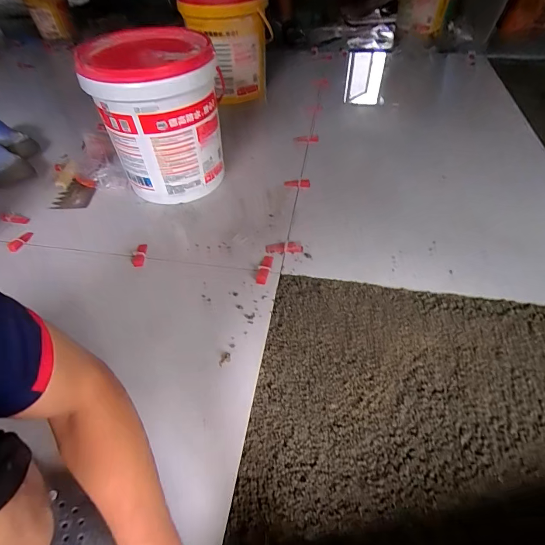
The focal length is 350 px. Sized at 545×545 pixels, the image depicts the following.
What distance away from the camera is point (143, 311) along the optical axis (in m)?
0.729

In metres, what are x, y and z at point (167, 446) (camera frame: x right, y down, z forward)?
(-0.170, 0.282, 0.561)

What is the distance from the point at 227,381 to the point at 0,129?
1104mm

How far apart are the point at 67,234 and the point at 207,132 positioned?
44.4 cm

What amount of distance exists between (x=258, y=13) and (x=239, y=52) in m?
0.131

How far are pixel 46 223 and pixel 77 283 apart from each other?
25.5 centimetres

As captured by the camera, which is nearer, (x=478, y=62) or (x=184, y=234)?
(x=184, y=234)

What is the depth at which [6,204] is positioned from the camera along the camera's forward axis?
0.986 meters

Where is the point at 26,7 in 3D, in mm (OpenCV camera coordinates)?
(-1249, -1347, 1762)

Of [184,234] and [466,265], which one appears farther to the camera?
[184,234]

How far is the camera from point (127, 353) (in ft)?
2.140

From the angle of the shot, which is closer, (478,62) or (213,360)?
(213,360)

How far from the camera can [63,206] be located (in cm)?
95.1

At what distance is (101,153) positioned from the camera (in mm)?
1023

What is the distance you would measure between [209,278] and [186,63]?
18.15 inches

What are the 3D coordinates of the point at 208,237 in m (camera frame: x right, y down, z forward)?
(-0.160, -0.089, 0.874)

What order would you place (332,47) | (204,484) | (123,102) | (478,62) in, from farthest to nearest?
(332,47) > (478,62) > (123,102) > (204,484)

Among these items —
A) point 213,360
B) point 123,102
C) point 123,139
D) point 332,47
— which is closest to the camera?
point 213,360

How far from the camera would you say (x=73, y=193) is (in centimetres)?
97.0

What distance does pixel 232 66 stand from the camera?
1249mm

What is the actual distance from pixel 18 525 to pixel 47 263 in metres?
0.762

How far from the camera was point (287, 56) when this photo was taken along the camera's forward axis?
70.34 inches

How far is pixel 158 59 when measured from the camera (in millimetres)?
800
